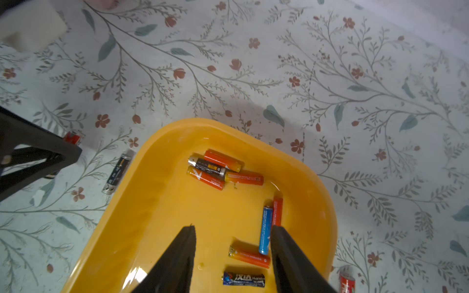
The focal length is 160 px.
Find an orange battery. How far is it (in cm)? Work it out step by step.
Location: (196, 173)
Opposite edges: (187, 169), (223, 187)
Size in the image = √((223 - 187)² + (187 - 169)²) = 40 px
Physical size ≈ 4.3 cm
Depth = focal length × physical size / size in the image = 160 × 4.3 / 40 = 17.2 cm
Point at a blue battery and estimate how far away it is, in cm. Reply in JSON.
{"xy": [267, 214], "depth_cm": 17.7}
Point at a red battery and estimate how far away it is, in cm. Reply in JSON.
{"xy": [347, 280], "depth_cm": 16.9}
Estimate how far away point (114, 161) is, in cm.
19.2
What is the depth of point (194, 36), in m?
0.224
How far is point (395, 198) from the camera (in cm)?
19.9
